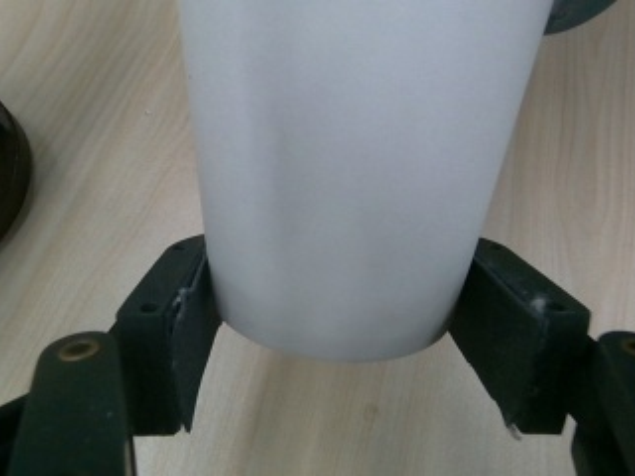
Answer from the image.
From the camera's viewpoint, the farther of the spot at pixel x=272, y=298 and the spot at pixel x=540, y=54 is the spot at pixel x=540, y=54.
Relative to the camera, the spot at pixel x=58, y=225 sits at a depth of 7 inches.
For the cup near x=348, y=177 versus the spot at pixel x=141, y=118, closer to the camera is the cup near x=348, y=177.
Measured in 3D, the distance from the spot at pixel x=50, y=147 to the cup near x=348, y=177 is 7 inches.
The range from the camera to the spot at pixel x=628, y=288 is 7 inches.
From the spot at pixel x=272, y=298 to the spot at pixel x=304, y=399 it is 4 inches.
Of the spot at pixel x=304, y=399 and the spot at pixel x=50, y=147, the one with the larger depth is the spot at pixel x=50, y=147.
